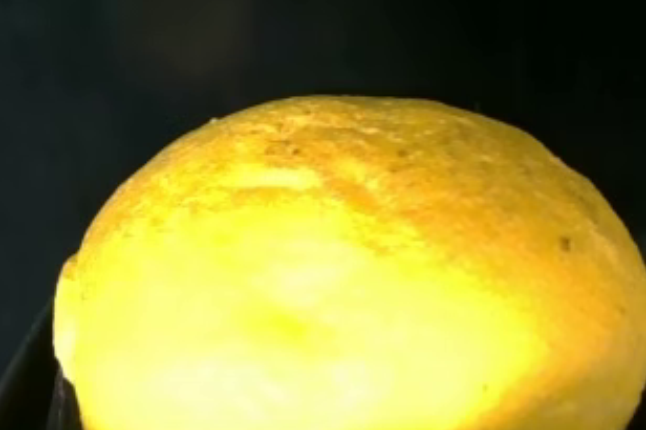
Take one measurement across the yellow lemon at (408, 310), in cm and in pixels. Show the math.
Actual size ≈ 6.9 cm
Edges: (85, 423), (628, 234)
Size in the image = √((628 − 85)² + (423 − 234)²) = 575 px
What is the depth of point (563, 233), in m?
0.074
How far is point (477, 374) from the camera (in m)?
0.070
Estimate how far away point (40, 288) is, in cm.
12.1
